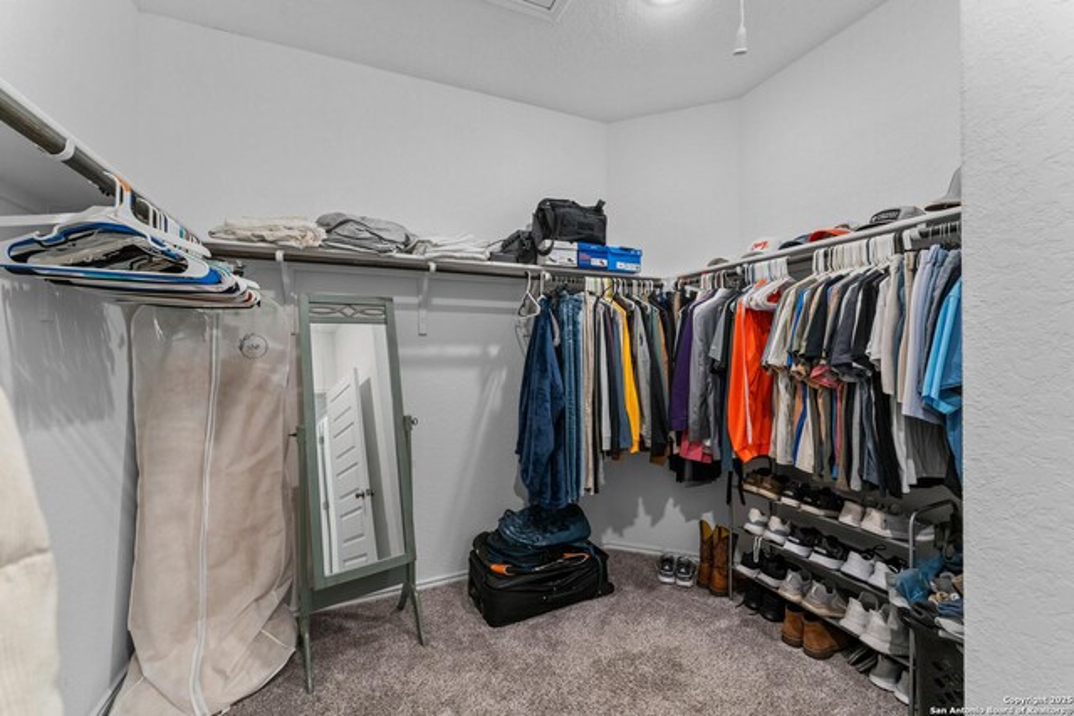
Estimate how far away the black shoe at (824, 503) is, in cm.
193.1
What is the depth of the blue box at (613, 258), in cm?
255.7
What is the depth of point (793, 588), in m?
2.023
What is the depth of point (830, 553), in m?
1.933
